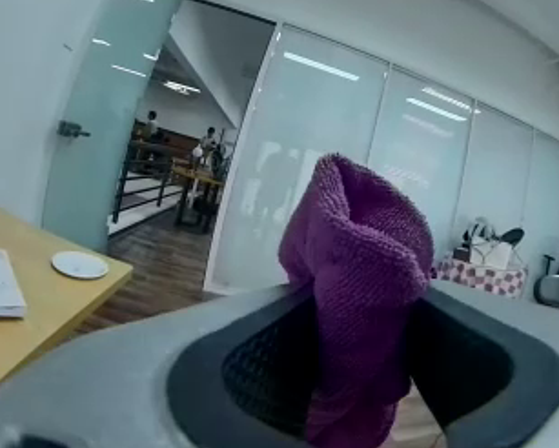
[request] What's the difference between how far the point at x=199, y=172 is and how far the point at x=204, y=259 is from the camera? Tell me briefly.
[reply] It's 2.7 ft deeper.
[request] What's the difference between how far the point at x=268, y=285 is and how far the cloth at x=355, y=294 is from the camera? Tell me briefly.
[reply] It's 7.9 ft deeper.
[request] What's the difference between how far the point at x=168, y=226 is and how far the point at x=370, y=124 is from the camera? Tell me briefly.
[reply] It's 5.2 ft deeper.
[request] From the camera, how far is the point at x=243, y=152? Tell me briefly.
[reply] Estimated at 7.4 ft.
